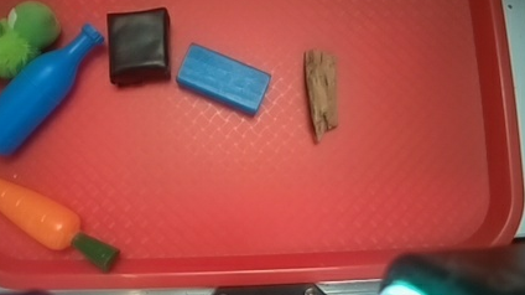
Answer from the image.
How wide is the black cube near (138, 45) from the gripper's point of view? I need it in m. Number only. Answer: 0.041
Can you measure the red tray near (229, 227) to the black cube near (138, 45)? I need it in m. Number only. Answer: 0.141
Tell me the distance from the camera to the black cube near (138, 45). I need it in m. Number only. Answer: 0.278
What's the depth to the red tray near (229, 227)? I need it in m. Number only. Answer: 0.288
